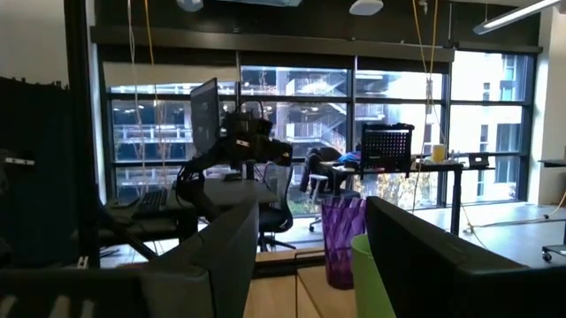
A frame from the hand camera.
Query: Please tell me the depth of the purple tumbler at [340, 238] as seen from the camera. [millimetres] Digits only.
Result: 529
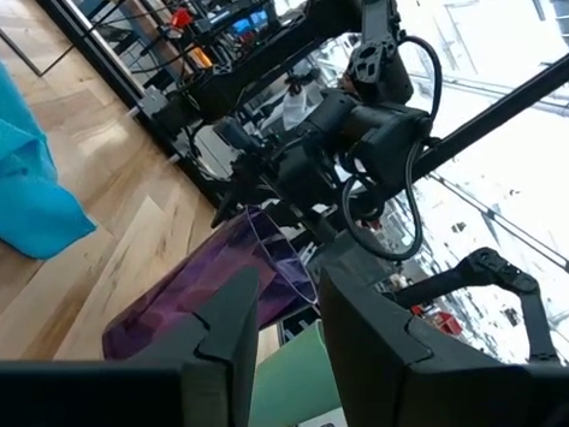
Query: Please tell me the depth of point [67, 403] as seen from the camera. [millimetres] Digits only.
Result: 34
